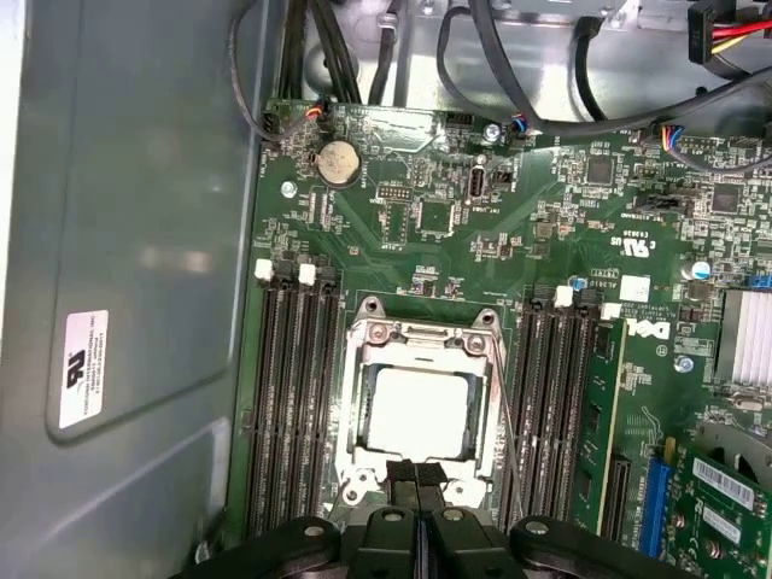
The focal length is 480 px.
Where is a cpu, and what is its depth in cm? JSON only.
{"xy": [420, 409], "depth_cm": 22.3}
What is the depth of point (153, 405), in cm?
16.7
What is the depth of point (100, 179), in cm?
12.4
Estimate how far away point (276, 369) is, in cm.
23.5
